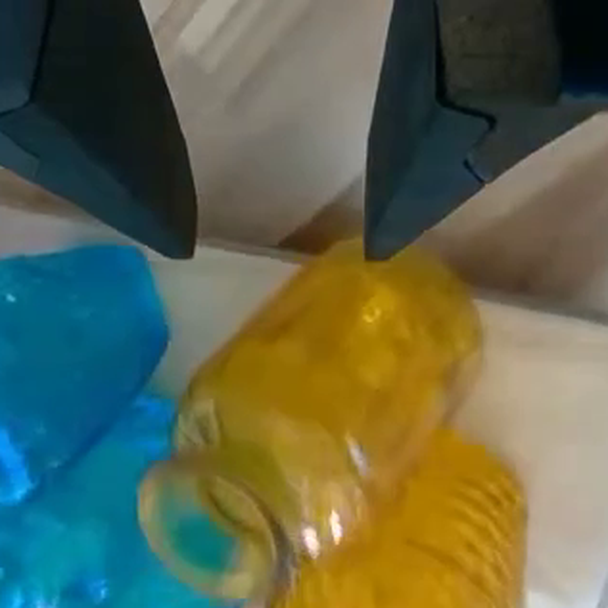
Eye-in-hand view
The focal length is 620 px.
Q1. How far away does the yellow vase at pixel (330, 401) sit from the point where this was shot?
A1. 15.0cm

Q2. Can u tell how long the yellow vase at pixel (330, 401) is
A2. 11.5cm

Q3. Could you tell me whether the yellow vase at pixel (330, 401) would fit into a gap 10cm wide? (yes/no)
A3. yes

